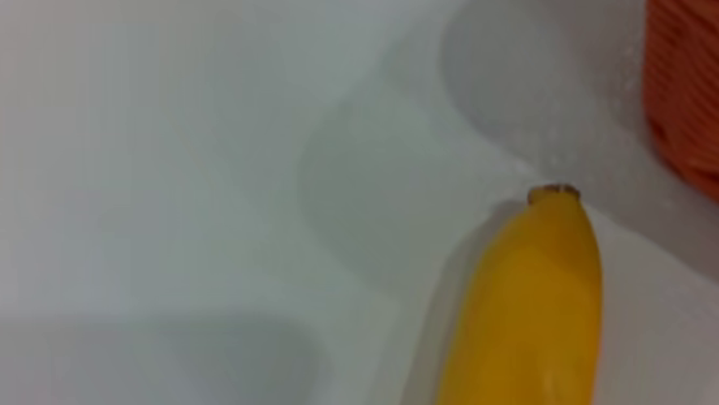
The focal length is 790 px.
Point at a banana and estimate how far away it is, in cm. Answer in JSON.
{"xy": [515, 384], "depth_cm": 18.8}
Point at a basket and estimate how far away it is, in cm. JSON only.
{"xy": [697, 57], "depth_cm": 19.1}
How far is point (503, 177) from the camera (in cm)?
25.0
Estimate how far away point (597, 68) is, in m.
0.267
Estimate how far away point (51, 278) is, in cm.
23.2
